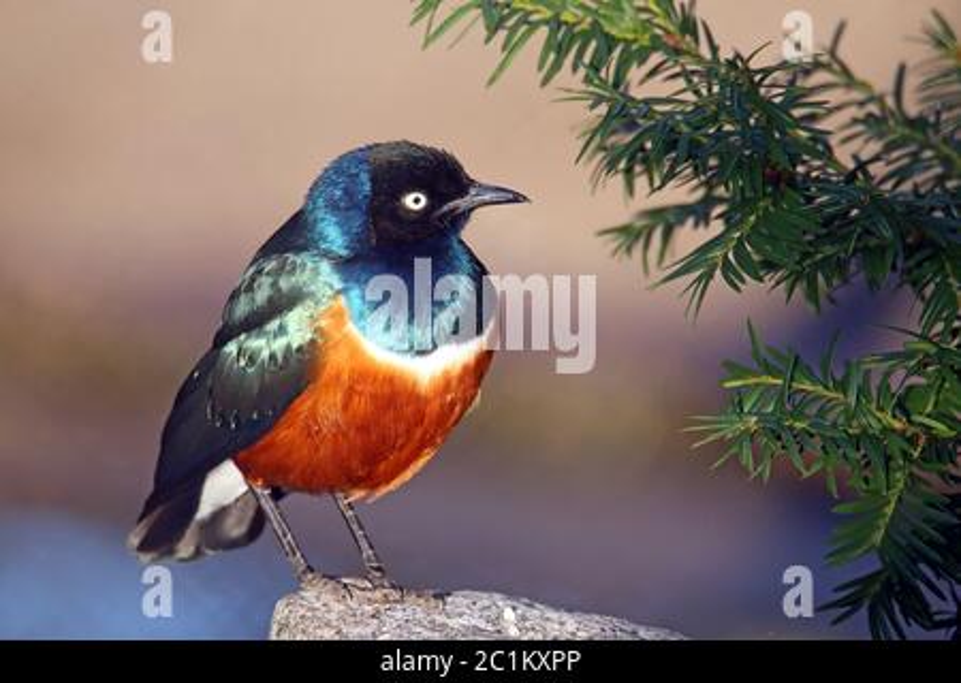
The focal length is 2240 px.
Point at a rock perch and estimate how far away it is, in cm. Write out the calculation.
Pixel: (438, 617)
Opposite edges: (276, 609), (678, 634)
Size in pixels = √((678 − 276)² + (634 − 609)²) = 403 px
Real size ≈ 12.3 cm
Distance = focal length × real size / size in pixels = 2240 × 12.3 / 403 = 68.4 cm
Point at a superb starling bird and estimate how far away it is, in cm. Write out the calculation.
Pixel: (329, 361)
Opposite edges: (193, 558), (462, 169)
Size in pixels = √((462 − 193)² + (558 − 169)²) = 473 px
Real size ≈ 14.6 cm
Distance = focal length × real size / size in pixels = 2240 × 14.6 / 473 = 69.1 cm
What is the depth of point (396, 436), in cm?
68.6
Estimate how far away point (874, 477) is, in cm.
58.4
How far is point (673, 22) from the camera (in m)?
0.605
